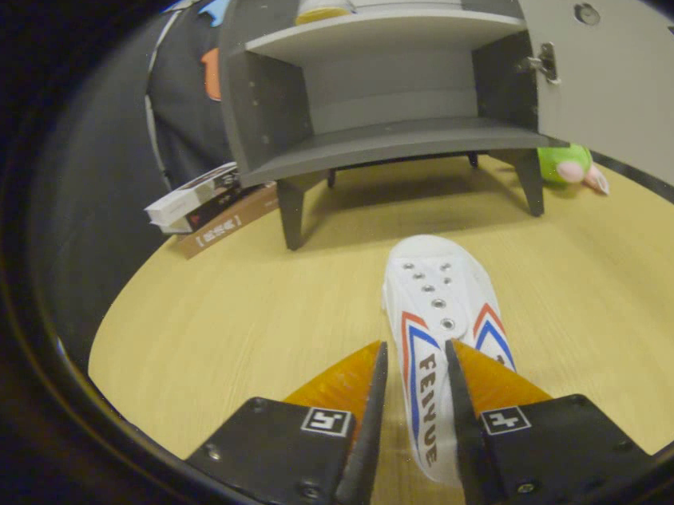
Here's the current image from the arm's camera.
The shoe cabinet at [386, 88] lies at roughly 380 mm from the camera.
Between the spot at pixel [524, 165] and the wooden floor at [609, 295], the one closer to the camera is the wooden floor at [609, 295].
The distance from the camera to the spot at pixel [430, 116] is 399 mm.
The distance between the lens and the spot at pixel [215, 120] is 653 mm.
